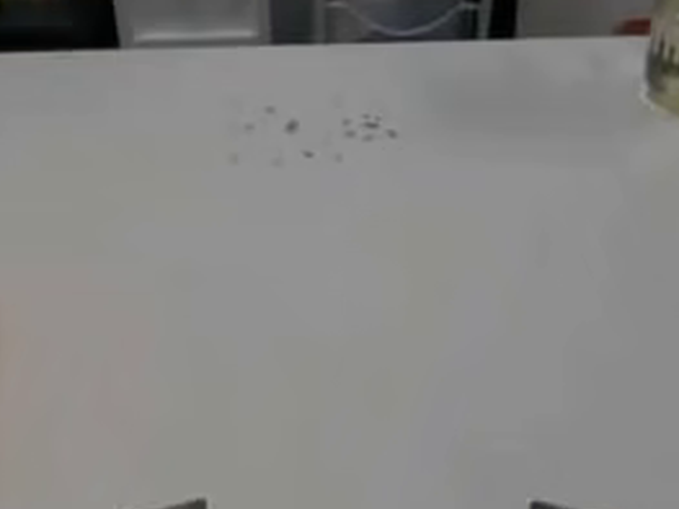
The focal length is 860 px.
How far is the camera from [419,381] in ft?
1.261

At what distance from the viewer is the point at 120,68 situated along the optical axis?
0.682m

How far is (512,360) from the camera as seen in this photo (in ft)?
1.302

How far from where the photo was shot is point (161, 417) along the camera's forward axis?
14.34 inches

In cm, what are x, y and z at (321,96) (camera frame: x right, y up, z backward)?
(-1.4, 11.4, -63.8)

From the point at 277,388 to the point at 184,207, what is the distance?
168mm

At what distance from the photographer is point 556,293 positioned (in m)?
0.440

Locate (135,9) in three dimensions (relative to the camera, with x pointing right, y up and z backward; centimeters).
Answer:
(-38.6, 45.9, -164.8)

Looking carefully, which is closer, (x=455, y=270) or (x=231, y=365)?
(x=231, y=365)

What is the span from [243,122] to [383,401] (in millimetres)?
292

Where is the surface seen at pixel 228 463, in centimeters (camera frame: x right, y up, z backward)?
(-4.5, -8.5, -34.2)

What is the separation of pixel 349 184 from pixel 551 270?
0.139 metres

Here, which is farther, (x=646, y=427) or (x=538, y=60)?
(x=538, y=60)

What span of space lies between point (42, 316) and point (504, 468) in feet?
0.773

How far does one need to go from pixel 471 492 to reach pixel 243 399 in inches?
4.24

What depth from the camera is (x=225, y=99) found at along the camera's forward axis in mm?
637

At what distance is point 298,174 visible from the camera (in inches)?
21.44

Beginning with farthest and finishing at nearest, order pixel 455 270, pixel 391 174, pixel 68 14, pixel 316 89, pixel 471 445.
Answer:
pixel 68 14
pixel 316 89
pixel 391 174
pixel 455 270
pixel 471 445

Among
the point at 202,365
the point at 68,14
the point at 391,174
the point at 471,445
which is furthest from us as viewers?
the point at 68,14

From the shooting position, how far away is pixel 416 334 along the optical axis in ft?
1.349

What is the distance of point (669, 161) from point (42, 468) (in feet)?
1.395

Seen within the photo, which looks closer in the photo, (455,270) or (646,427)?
(646,427)

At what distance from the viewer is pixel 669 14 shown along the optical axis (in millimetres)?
594
